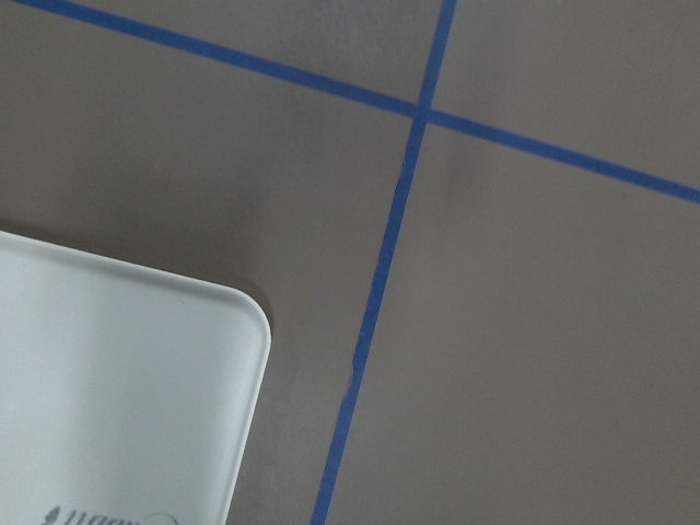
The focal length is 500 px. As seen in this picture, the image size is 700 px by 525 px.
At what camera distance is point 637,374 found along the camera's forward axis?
0.38 meters

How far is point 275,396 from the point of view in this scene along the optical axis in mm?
353

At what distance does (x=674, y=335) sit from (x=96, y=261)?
1.388 ft

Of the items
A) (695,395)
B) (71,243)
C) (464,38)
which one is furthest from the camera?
(695,395)

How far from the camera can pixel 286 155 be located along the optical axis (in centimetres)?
35.0

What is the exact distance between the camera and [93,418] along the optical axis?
1.107 feet

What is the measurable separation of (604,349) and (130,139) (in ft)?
1.22

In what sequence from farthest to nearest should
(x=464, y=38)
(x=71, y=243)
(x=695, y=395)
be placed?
(x=695, y=395)
(x=464, y=38)
(x=71, y=243)

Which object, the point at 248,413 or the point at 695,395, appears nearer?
the point at 248,413

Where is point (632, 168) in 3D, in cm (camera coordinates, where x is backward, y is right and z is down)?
(-37.7, 21.2, -6.9)

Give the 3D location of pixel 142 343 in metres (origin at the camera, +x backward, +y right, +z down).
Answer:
(-0.339, -0.140, 0.056)

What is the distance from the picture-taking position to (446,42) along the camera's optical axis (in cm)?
35.9

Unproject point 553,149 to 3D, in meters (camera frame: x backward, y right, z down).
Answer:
(-0.370, 0.150, -0.082)

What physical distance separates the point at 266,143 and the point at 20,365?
0.22 metres

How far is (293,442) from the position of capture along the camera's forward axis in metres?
0.36

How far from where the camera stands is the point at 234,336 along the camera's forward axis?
1.133 feet

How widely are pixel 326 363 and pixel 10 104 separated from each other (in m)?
0.27

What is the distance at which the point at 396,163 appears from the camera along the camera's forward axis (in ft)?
1.18

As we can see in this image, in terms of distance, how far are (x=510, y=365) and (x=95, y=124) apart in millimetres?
336

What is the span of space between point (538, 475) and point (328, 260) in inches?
8.87

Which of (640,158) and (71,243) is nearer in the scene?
(71,243)

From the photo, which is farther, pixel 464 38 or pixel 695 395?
pixel 695 395

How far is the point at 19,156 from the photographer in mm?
332
